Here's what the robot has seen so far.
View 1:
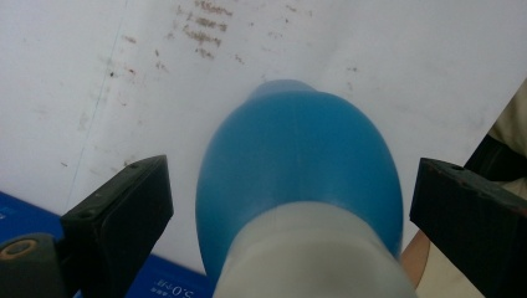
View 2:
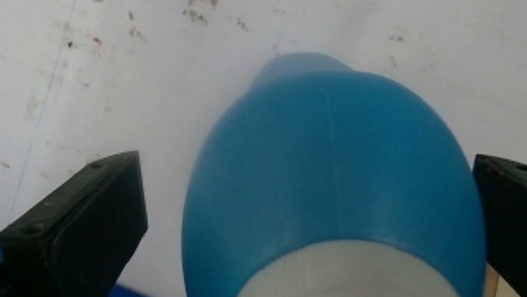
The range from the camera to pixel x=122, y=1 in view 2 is 8 inches.
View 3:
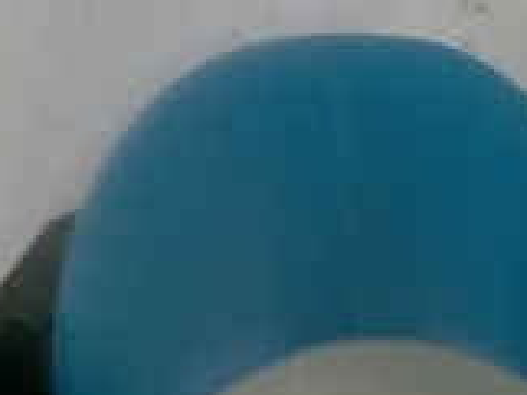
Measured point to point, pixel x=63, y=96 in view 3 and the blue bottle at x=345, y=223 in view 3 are 7 inches apart.
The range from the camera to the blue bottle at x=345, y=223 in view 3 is 3 inches.
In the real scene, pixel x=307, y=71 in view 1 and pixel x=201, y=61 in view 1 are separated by 3 inches, point to point.
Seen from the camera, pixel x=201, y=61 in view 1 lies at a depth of 9 inches.
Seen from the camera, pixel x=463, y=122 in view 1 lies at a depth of 9 inches.
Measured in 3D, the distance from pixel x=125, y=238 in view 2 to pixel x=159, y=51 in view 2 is 6 inches.
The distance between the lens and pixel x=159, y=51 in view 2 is 8 inches.
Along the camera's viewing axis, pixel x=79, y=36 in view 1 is 8 inches out.
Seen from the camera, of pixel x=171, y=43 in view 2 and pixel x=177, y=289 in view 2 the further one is pixel x=177, y=289 in view 2.
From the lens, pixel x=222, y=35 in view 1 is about 8 inches away.
